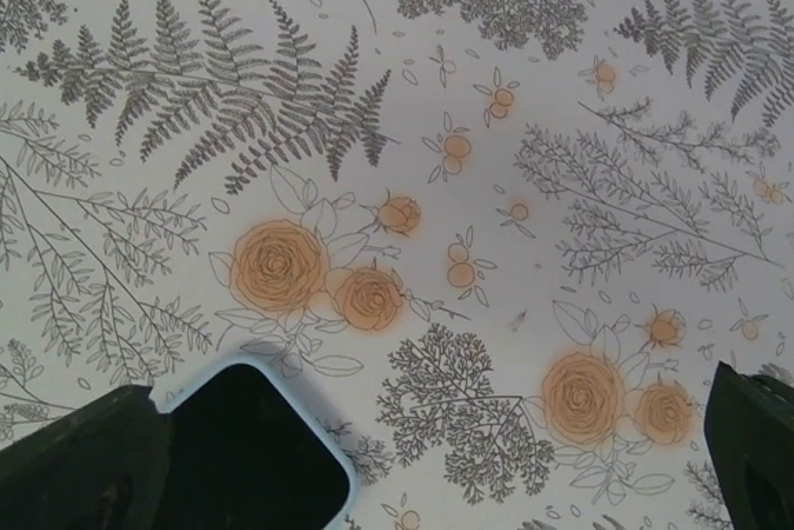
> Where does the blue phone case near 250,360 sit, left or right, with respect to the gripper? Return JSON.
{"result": "left"}
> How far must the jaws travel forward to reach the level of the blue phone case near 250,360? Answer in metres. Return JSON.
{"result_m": 0.11}
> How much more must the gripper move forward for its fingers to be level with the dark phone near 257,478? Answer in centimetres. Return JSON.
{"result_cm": 8}
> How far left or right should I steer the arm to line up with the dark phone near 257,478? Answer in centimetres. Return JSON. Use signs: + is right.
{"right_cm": -7}
